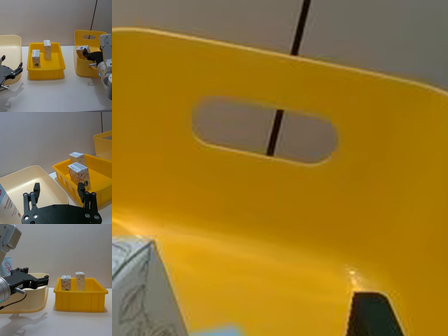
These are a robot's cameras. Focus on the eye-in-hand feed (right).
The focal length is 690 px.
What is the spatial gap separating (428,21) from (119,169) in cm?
19.3

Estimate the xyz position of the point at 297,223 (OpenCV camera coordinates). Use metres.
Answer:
(0.009, 0.032, 0.400)

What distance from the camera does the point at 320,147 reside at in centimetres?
43.2

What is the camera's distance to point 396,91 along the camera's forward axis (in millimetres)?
367

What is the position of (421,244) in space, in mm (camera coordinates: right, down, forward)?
(72, 40, 374)

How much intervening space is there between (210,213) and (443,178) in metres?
0.128

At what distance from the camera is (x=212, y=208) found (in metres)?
0.395

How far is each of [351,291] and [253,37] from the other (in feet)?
0.504

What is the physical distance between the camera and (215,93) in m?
0.363

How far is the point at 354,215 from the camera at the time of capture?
1.304ft

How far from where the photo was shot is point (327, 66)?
1.175ft

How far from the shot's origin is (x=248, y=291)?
14.95 inches

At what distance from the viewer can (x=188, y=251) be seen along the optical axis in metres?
0.393

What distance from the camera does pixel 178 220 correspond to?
0.397 metres

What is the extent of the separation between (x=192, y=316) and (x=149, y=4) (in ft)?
0.561

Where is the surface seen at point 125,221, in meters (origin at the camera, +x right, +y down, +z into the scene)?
(-0.091, 0.032, 0.392)

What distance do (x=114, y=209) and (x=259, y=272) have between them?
9.1 centimetres
